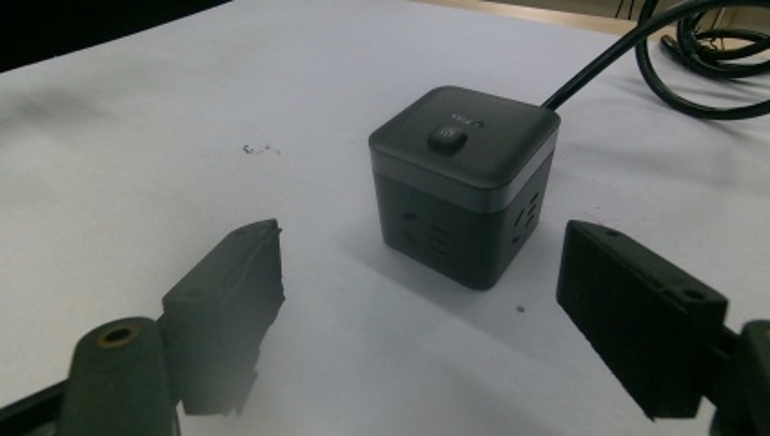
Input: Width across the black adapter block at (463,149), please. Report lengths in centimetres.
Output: About 7.4 cm
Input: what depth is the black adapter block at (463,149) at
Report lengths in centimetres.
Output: About 14.2 cm
